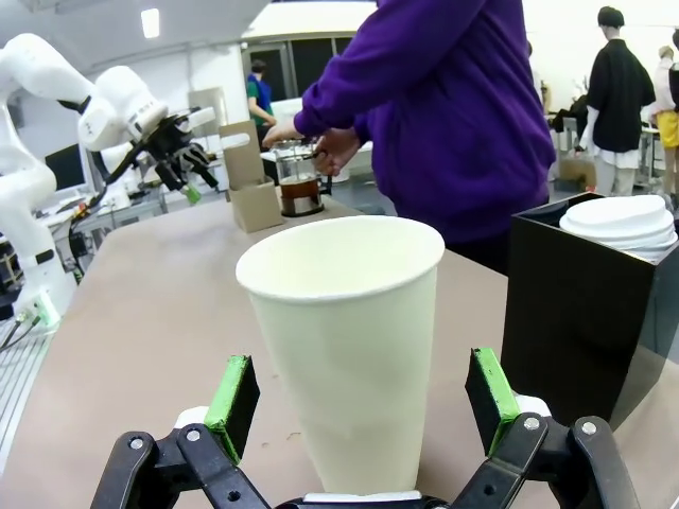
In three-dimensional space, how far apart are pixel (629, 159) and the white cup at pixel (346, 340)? 8.8 feet
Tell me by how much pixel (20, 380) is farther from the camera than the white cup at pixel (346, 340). 1.4 feet
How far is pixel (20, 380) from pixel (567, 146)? 17.1 feet
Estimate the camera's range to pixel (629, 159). 6.3 feet
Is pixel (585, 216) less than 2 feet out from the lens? yes
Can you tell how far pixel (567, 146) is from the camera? 13.4 feet
